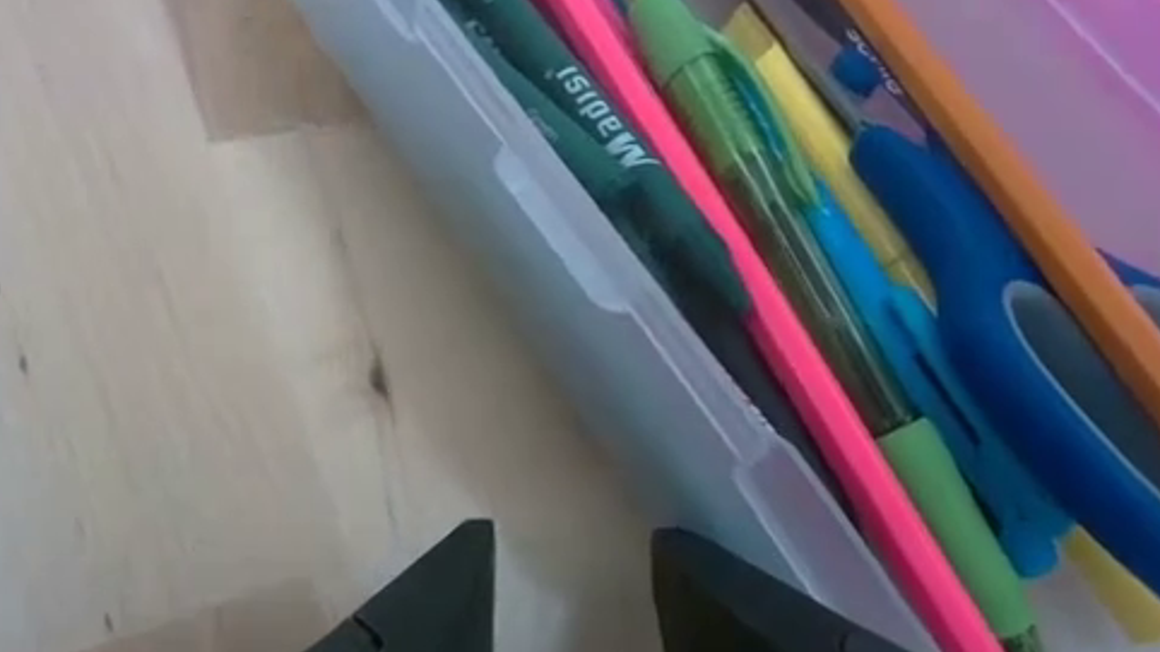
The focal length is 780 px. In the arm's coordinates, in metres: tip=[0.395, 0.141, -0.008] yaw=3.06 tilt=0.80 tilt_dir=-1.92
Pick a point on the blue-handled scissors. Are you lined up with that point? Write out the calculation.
Blue-handled scissors: pixel (1081, 436)
Where the gripper would land, going straight down: (564, 562)
Offset right in the image ≈ 0.051 m
Offset up in the image ≈ 0.009 m
Image right, in the arm's axes = (cos(yaw), sin(yaw)) = (cos(3.06), sin(3.06)) = (-0.997, 0.082)
Image up, in the arm's axes = (-sin(yaw), cos(yaw)) = (-0.082, -0.997)
Move = offset right × image right + offset up × image up = 0.051 × (-0.997, 0.082) + 0.009 × (-0.082, -0.997) = (-0.052, -0.005) m
Target = tip + move = (0.395, 0.141) + (-0.052, -0.005) = (0.343, 0.136) m
Distance to move = √((-0.052)² + (-0.005)²) = 0.052 m
Lined up (within 0.02 m)? 0.052 ≥ 0.02, so no
